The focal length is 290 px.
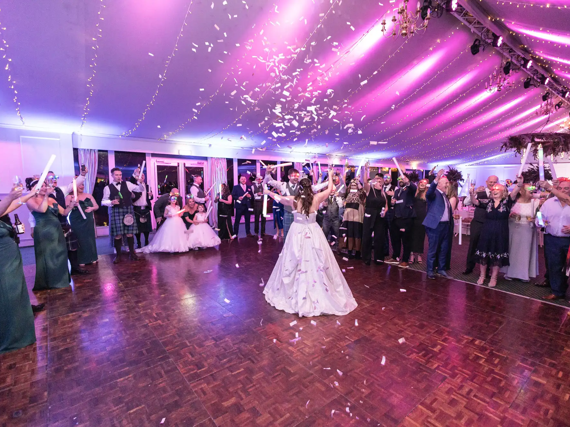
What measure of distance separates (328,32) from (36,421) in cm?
562

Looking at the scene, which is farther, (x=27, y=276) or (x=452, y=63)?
(x=452, y=63)

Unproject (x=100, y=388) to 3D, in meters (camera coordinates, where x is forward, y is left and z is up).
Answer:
(2.27, 1.40, -1.34)

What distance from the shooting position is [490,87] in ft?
22.8

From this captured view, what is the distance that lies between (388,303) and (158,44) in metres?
5.04

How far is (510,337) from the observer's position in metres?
2.85

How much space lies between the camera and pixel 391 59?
18.6ft

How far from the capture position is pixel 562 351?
2586 millimetres

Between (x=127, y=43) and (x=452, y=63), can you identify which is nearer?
(x=127, y=43)

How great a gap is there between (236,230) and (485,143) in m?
13.1

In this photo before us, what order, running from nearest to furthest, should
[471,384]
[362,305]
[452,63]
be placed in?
[471,384] → [362,305] → [452,63]

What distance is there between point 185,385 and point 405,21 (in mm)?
4716

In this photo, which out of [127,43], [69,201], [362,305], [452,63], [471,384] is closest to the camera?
[471,384]

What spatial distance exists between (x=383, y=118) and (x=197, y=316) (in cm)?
786

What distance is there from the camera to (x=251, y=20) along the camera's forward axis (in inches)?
167

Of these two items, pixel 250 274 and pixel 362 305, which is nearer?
pixel 362 305

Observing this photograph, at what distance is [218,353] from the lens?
106 inches

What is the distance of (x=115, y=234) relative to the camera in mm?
6059

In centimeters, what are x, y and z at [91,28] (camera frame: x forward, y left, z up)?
(399, 259, 249)

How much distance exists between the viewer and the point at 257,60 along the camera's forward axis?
17.0ft

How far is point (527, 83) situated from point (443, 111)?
7.17 feet

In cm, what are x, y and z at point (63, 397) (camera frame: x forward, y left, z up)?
(219, 162, -135)

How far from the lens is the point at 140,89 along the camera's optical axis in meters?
5.84
